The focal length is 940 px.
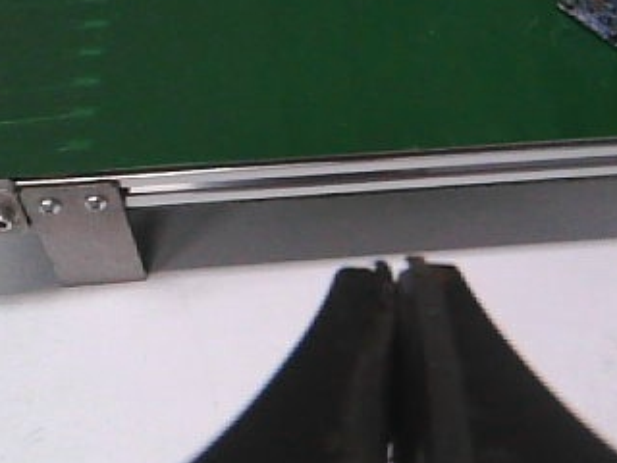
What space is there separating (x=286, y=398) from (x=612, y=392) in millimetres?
303

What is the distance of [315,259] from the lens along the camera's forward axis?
398 millimetres

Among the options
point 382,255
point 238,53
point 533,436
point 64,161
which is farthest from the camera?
point 382,255

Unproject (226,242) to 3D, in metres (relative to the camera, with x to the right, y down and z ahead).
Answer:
(-0.034, 0.004, 0.404)

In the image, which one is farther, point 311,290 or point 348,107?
point 311,290

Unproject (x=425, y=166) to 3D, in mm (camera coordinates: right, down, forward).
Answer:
(42, -23, 340)

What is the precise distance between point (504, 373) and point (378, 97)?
0.271 m

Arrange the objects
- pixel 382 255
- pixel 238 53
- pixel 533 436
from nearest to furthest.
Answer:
pixel 533 436
pixel 238 53
pixel 382 255

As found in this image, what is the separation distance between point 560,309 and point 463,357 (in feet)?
0.992

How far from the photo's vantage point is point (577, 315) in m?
0.380

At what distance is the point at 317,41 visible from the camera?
1.214ft

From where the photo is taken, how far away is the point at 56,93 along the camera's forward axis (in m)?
0.360

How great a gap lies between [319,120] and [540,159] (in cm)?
8.3

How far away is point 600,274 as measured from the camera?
389 mm

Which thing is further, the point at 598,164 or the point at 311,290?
the point at 311,290

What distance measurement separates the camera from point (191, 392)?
14.59 inches

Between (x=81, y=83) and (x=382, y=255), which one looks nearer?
(x=81, y=83)

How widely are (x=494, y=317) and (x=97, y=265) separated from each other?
0.517ft

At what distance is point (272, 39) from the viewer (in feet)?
1.216

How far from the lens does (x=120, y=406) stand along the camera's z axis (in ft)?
1.211

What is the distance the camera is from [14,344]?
1.259ft

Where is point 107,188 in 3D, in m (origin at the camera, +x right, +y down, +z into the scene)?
(-0.070, -0.016, 0.340)

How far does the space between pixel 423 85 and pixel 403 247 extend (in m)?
0.077
